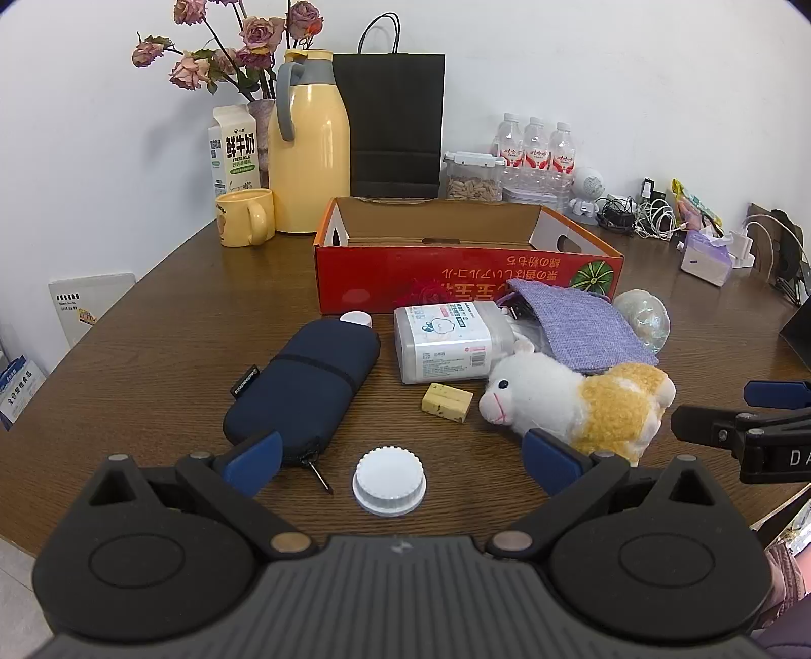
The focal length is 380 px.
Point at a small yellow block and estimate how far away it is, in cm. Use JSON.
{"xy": [443, 401], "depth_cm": 25.1}
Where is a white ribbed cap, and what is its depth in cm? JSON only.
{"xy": [390, 483], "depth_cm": 19.0}
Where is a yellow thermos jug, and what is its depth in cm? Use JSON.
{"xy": [308, 131], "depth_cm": 49.8}
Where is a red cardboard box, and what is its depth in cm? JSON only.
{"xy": [384, 255], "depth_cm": 33.1}
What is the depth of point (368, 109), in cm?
60.8
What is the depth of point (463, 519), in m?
0.187
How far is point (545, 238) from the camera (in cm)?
52.5
